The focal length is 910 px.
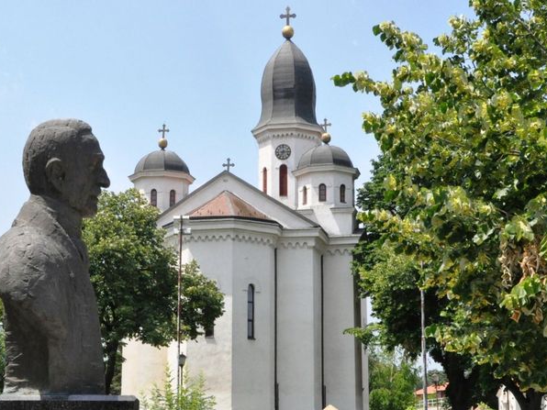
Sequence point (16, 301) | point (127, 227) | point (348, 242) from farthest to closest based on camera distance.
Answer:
point (348, 242) > point (127, 227) > point (16, 301)

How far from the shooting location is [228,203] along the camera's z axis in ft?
148

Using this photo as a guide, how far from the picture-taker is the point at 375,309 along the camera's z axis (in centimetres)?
3410

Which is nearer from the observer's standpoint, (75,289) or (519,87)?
(75,289)

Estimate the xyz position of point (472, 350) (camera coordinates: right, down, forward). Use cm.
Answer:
(249, 183, 1143)

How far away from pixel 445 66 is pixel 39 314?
258 inches

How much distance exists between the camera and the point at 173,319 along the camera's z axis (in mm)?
33062

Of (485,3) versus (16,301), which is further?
(485,3)

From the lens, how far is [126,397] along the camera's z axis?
22.0 feet

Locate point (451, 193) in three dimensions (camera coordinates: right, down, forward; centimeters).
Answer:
(182, -11, 933)

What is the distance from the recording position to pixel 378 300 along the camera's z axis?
33.1m

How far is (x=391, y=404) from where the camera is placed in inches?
2668

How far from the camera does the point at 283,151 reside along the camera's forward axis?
2098 inches

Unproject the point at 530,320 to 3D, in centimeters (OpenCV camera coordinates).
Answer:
(293, 131, 1036)

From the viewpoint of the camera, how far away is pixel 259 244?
44652 millimetres

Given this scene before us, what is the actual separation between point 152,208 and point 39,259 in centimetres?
2833

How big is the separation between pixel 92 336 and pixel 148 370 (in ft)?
123

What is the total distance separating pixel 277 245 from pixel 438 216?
36.8 m

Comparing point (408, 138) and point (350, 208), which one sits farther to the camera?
point (350, 208)

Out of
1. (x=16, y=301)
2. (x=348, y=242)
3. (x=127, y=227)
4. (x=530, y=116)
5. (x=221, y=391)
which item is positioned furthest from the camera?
(x=348, y=242)

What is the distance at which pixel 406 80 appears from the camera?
12.0 m

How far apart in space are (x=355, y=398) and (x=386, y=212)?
121 ft

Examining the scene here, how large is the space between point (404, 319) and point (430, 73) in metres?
22.9
